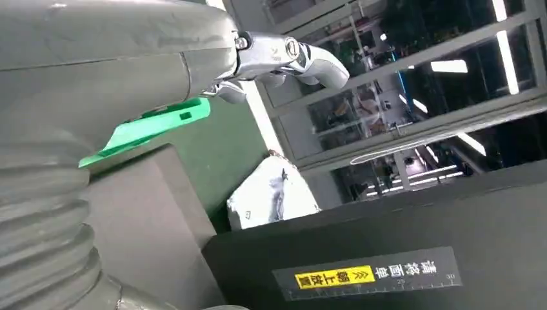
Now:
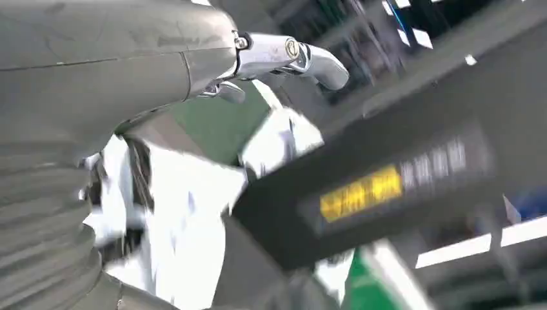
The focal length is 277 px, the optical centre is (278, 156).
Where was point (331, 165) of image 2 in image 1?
[313, 248]
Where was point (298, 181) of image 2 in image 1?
[278, 252]
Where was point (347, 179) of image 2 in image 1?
[324, 266]
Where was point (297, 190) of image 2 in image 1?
[275, 260]
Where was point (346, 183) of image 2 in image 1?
[322, 270]
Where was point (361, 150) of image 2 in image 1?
[344, 243]
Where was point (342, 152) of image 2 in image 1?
[326, 240]
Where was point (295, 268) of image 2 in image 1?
out of view
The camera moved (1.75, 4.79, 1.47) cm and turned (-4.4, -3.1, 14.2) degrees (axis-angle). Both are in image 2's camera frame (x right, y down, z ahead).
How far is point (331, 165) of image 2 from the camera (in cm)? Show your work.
Match in image 1: (313, 248)
Lens distortion: small
Without the rotation = (313, 248) rotated by (4.4, 3.1, -14.2) degrees = (346, 213)
Disparity in y = 213 − 165 = 48 px
Pixels from centre = 213 − 156 = 57 px
Depth = (focal length × move down − pixels from centre × move ahead) / disparity = (277 × 4.79 − 57 × 1.47) / 48 = (1326.83 − 83.79) / 48 = 1243.04 / 48 = 25.9 cm
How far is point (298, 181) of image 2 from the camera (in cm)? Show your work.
Match in image 1: (278, 252)
Lens distortion: small
Without the rotation = (278, 252) rotated by (4.4, 3.1, -14.2) degrees = (313, 225)
Disparity in y = 225 − 181 = 44 px
Pixels from centre = 225 − 156 = 69 px
Depth = (focal length × move down − pixels from centre × move ahead) / disparity = (277 × 4.79 − 69 × 1.47) / 44 = (1326.83 − 101.43) / 44 = 1225.4 / 44 = 27.9 cm
